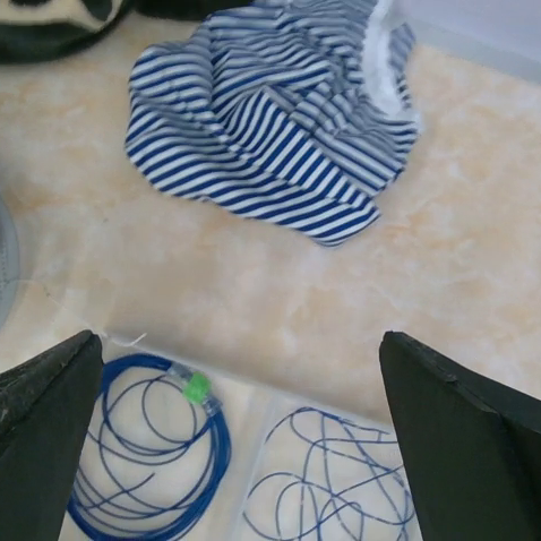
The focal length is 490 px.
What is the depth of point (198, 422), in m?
0.379
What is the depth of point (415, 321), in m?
0.405
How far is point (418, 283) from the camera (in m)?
0.410
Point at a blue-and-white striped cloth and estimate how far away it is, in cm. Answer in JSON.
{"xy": [262, 136], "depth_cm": 37.2}
